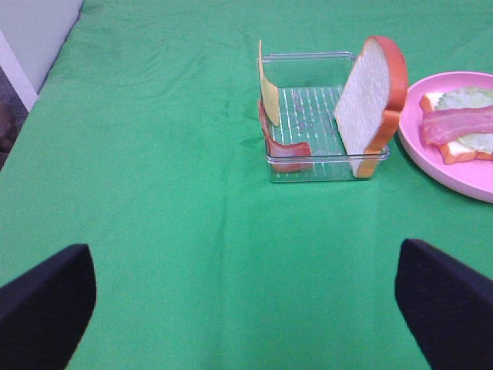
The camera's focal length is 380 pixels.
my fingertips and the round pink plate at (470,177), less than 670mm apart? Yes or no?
yes

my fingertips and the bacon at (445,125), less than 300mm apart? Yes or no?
no

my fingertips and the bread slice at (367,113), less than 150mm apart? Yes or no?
no

